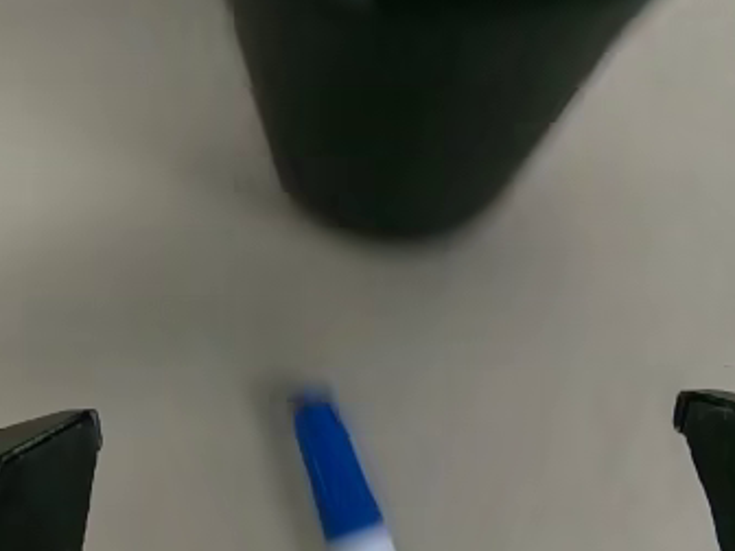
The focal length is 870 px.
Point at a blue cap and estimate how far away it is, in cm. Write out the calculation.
Location: (344, 501)
Edges: (308, 391), (355, 532)
Span in the image = sqrt((355 - 308)**2 + (532 - 391)**2) = 149 px
True span ~ 3.1 cm
Distance = focal length * true span / span in the image = 870 * 3.1 / 149 = 18.1 cm
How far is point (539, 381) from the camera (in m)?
0.186
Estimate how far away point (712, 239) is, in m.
0.190
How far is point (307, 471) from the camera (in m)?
0.184
